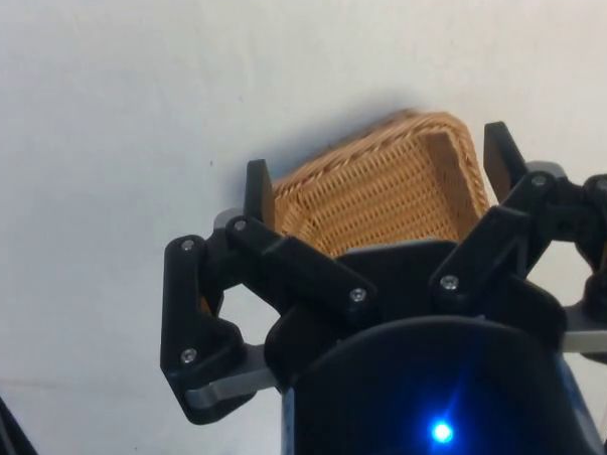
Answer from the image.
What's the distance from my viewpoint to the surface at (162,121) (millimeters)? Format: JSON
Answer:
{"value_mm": 522}
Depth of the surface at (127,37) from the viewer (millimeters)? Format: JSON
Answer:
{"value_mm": 476}
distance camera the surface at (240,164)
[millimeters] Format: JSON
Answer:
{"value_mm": 557}
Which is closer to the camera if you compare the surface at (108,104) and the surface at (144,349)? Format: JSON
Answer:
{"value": "surface at (108,104)"}
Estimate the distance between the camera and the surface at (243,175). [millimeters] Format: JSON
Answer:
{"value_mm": 566}
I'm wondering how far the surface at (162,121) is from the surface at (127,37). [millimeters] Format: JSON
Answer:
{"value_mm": 74}
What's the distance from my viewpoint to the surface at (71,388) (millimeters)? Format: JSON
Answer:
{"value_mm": 720}
